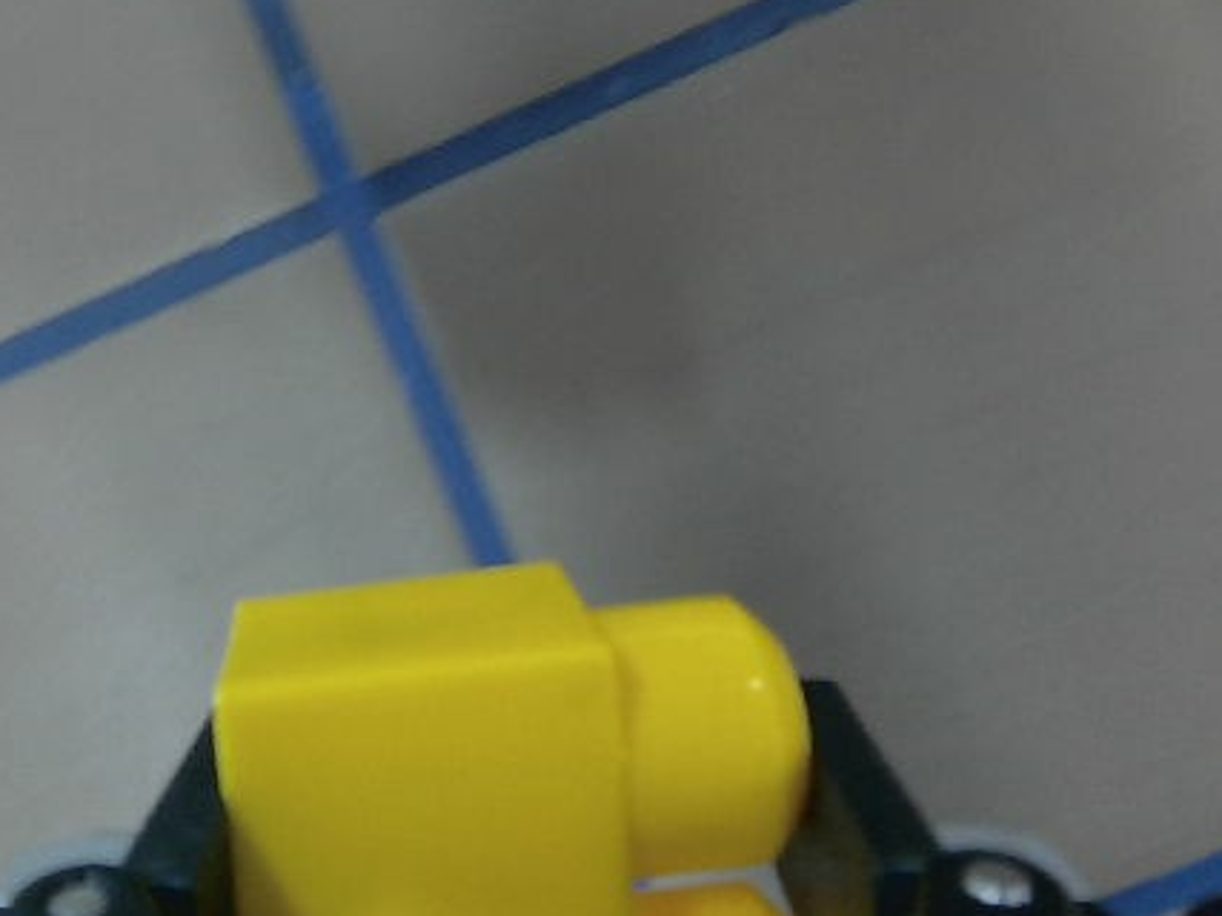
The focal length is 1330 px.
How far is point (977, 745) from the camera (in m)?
0.338
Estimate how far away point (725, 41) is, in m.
0.335
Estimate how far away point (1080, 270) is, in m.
0.334
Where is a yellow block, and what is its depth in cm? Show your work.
Pixel: (462, 757)
Opposite edges: (218, 754), (805, 754)
Apparent size = 805 - 218 = 587 px
Actual size ≈ 5.8 cm
Depth = focal length × actual size / apparent size = 1330 × 5.8 / 587 = 13.1 cm
